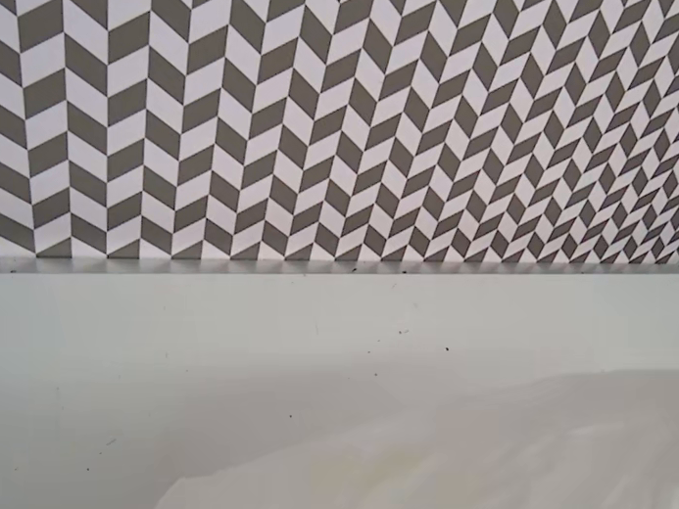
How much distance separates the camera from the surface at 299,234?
59.9 cm, roughly.
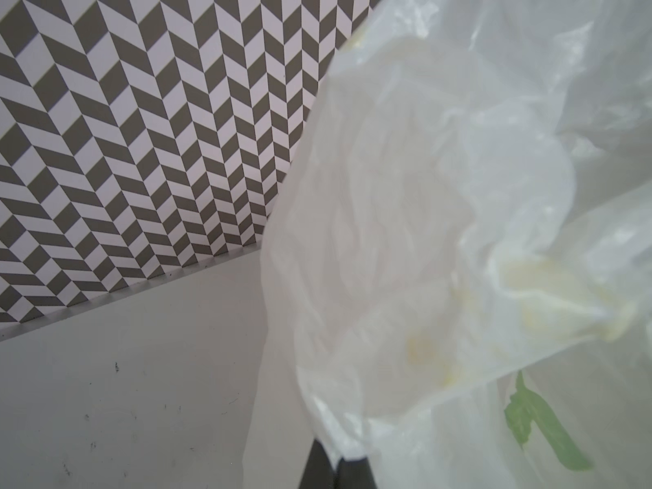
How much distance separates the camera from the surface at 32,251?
31.7 cm, roughly.
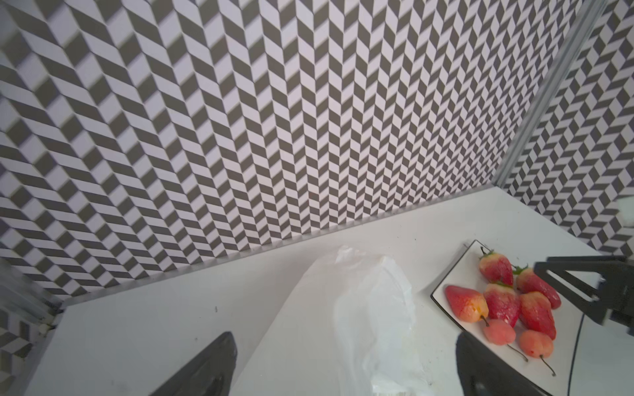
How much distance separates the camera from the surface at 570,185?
60.9 cm, roughly.
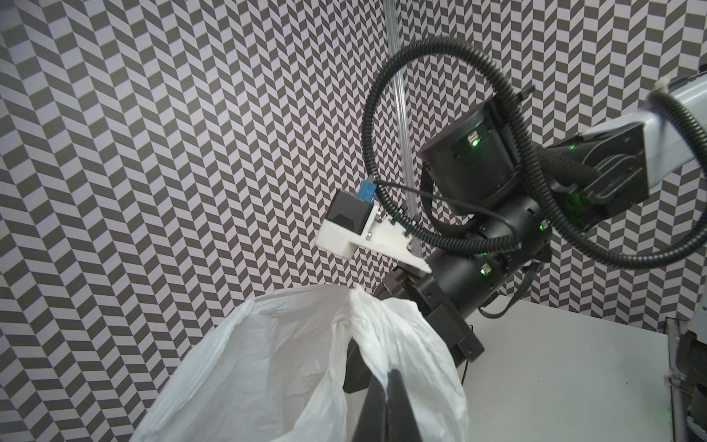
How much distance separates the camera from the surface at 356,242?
19.3 cm, roughly.
